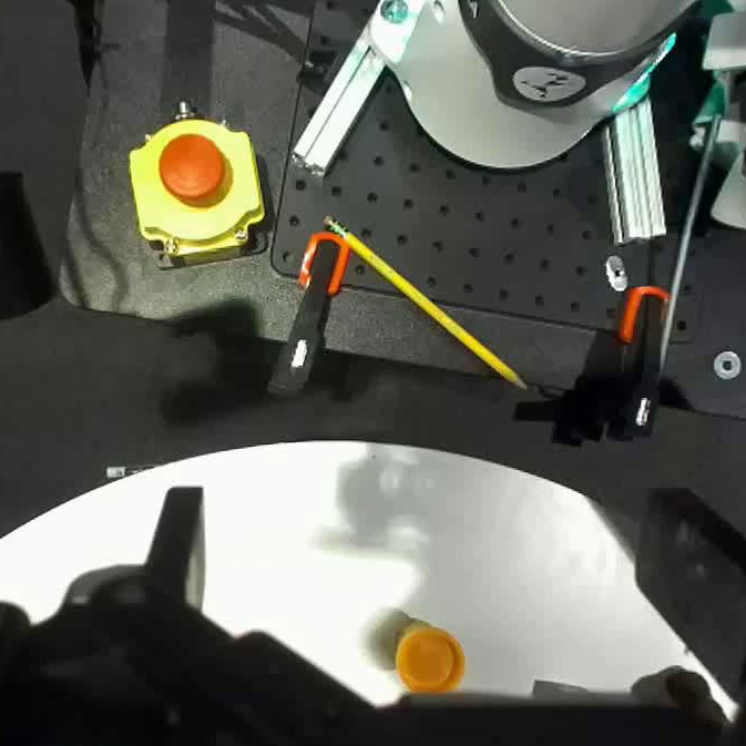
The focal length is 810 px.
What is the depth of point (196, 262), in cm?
60.1
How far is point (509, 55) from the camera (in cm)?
44.5
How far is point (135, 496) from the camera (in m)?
0.658
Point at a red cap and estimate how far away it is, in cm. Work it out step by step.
Pixel: (193, 162)
Endpoints: (171, 142), (212, 193)
Span in pixels = sqrt((212 - 171)**2 + (193 - 142)**2) = 65 px
Physical span ~ 4.4 cm
Depth = focal length * physical span / span in pixels = 810 * 4.4 / 65 = 54.8 cm
